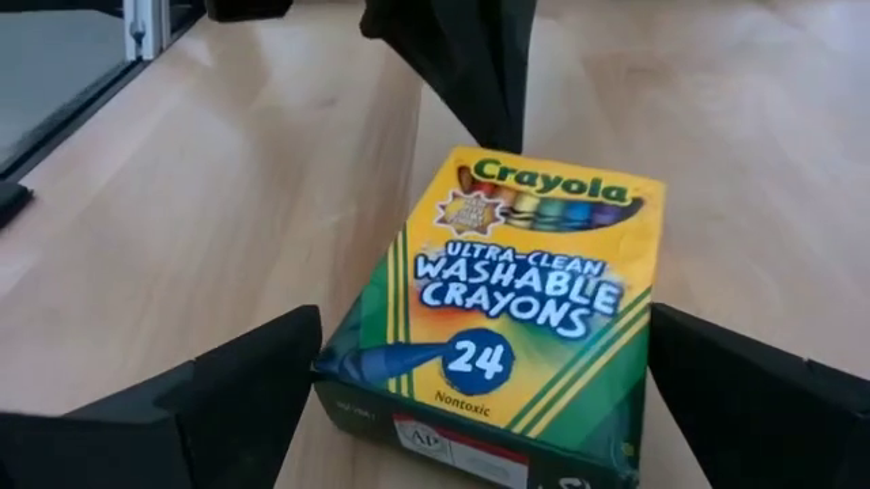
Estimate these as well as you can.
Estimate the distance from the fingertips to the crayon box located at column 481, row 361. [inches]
0.6 inches.
